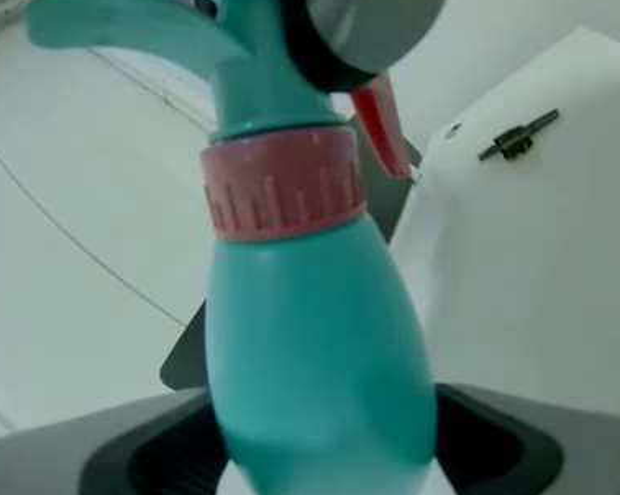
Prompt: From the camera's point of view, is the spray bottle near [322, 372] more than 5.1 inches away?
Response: no

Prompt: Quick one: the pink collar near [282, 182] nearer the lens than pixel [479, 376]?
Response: yes

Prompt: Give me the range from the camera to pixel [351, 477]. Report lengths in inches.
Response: I'd estimate 2.3 inches.

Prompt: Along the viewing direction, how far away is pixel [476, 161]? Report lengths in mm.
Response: About 433 millimetres.

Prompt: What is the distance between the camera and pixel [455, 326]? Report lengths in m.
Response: Maybe 0.256 metres.

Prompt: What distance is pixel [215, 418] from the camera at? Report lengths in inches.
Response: About 3.0 inches from the camera.

